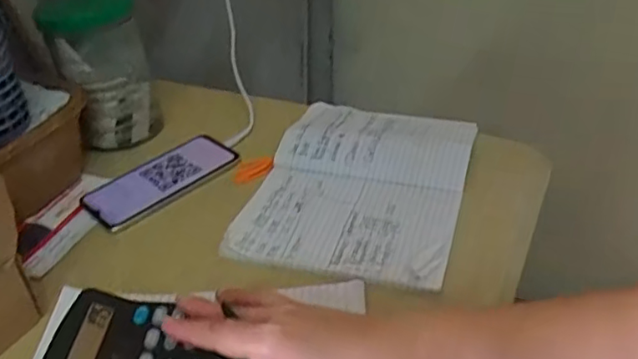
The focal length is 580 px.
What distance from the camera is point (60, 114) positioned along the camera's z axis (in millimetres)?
566

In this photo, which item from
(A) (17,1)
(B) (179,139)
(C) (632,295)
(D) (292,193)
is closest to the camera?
(C) (632,295)

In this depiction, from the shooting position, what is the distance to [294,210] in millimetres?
554

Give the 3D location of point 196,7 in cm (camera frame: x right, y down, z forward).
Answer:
(-24.3, -34.1, 115.7)

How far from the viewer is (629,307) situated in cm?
37.3

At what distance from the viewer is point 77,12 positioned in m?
0.63

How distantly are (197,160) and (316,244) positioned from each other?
188mm

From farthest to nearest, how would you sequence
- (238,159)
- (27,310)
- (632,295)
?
(238,159) > (27,310) > (632,295)

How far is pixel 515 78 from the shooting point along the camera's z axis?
1376 millimetres

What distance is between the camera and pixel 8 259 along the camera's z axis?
438 mm

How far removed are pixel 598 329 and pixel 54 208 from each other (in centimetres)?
50.7

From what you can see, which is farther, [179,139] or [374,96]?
[374,96]

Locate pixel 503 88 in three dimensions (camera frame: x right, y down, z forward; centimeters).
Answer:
(45.4, -22.5, 143.0)

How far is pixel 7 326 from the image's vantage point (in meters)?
0.45

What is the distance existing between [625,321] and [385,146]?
11.11 inches

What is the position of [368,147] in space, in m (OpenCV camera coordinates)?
(0.051, -0.033, 0.602)

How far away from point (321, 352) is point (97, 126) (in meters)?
0.42

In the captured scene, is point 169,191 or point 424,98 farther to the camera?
point 424,98

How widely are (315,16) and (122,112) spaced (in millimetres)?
547

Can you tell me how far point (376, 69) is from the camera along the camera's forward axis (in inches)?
54.88

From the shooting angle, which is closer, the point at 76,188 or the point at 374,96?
the point at 76,188

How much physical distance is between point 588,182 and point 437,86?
0.50 metres

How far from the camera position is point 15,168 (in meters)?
0.54
